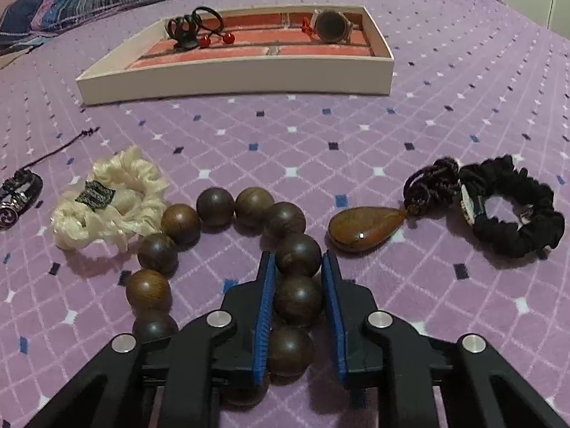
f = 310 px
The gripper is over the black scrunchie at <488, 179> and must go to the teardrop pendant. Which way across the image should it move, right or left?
Left.
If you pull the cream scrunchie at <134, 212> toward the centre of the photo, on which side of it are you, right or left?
Right.
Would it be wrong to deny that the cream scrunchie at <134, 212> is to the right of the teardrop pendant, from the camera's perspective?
No.
